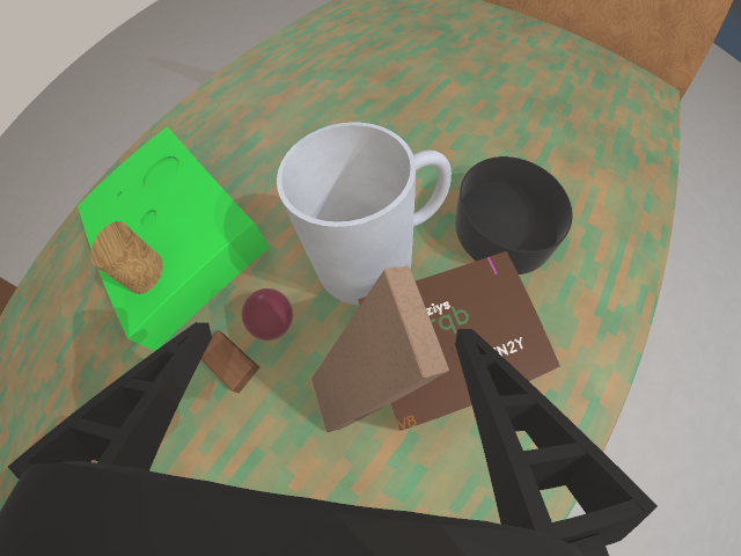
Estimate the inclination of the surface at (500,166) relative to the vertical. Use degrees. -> roughly 1°
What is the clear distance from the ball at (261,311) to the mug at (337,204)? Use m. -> roughly 0.029 m
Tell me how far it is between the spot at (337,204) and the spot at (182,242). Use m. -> roughly 0.135 m
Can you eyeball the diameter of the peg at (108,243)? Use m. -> roughly 0.040 m
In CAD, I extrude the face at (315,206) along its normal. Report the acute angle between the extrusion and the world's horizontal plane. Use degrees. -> roughly 0°
